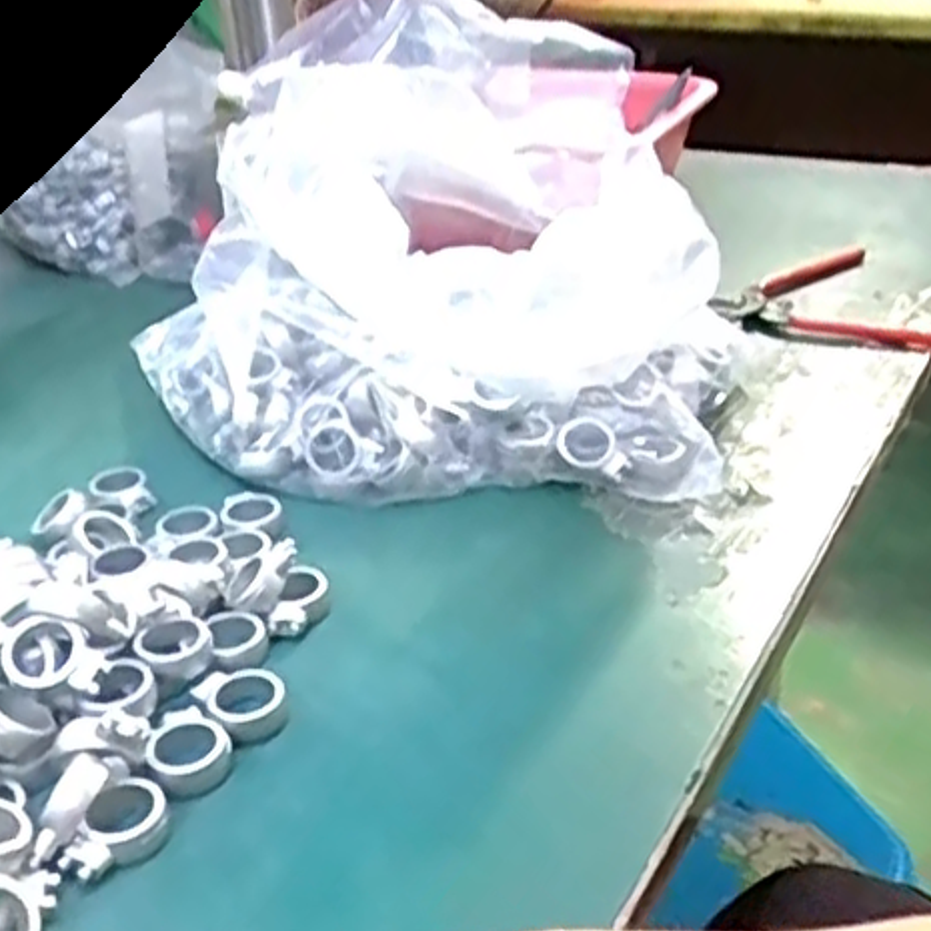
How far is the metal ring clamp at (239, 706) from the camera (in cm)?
37.8
